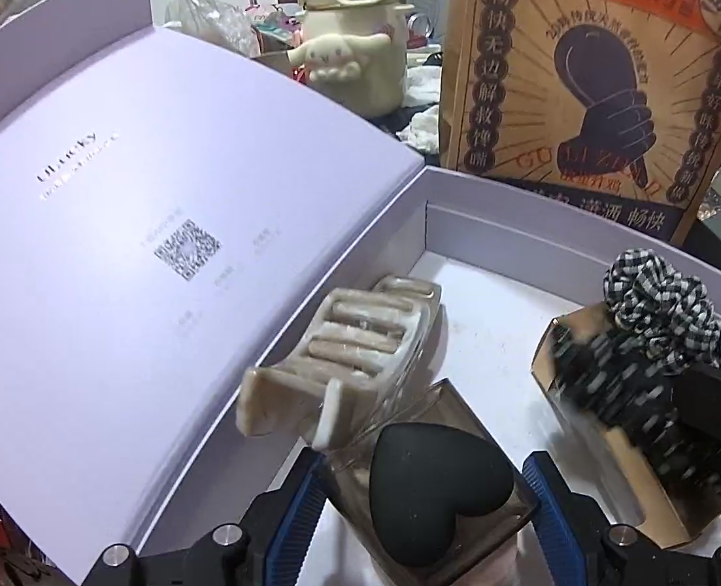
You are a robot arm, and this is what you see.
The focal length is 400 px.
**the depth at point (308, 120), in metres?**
0.181 m

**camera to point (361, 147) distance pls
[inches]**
7.1 in

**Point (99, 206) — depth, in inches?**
5.2 in

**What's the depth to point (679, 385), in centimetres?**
8.0 cm

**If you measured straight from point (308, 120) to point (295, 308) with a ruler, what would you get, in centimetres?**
9.9 cm

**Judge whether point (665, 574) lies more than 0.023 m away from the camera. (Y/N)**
Y

